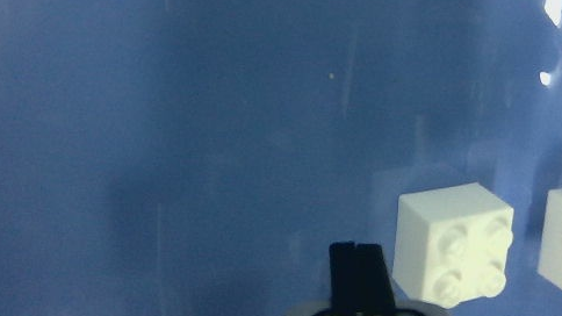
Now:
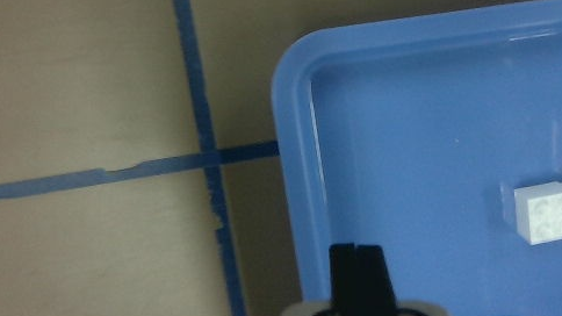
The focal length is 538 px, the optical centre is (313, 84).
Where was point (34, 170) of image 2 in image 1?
out of view
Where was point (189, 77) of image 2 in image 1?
out of view
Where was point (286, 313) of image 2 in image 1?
on the gripper
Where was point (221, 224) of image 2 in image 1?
out of view
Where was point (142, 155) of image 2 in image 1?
out of view
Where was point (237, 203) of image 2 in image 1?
out of view
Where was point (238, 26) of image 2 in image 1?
out of view
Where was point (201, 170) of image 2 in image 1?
out of view
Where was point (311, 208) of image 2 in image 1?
out of view
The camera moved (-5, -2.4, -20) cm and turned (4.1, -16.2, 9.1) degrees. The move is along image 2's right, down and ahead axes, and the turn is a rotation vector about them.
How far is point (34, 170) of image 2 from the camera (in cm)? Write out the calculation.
Match in image 1: out of view, so can't triangulate
Depth ≈ 32.2 cm
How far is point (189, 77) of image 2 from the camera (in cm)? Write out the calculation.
Match in image 1: out of view, so can't triangulate
Depth ≈ 32.5 cm
